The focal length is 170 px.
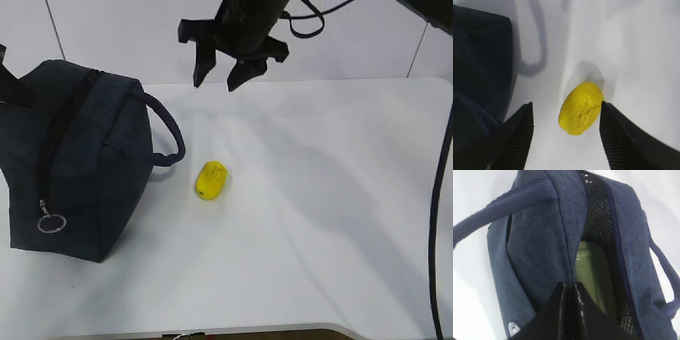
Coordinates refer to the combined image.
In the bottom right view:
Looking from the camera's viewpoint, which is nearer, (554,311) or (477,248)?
(554,311)

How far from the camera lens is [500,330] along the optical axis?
0.693ft

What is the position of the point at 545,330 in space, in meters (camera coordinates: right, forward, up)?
(-0.009, 0.071, -0.033)

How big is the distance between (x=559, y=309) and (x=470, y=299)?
16.1 cm

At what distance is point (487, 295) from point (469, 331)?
4.1 cm

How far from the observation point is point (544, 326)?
0.074m

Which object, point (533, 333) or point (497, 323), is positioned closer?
point (533, 333)

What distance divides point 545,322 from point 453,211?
0.660 feet

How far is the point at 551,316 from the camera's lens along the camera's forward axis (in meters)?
0.082

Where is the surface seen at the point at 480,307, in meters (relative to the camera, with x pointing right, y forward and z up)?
(-0.102, 0.207, -0.069)

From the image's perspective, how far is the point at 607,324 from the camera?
0.075m

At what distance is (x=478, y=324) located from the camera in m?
0.203

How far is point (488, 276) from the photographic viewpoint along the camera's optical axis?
0.217 meters

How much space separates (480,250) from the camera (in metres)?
0.219

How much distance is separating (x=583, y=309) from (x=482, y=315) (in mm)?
166

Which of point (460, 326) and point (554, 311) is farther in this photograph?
point (460, 326)

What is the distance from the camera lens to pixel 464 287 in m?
0.204

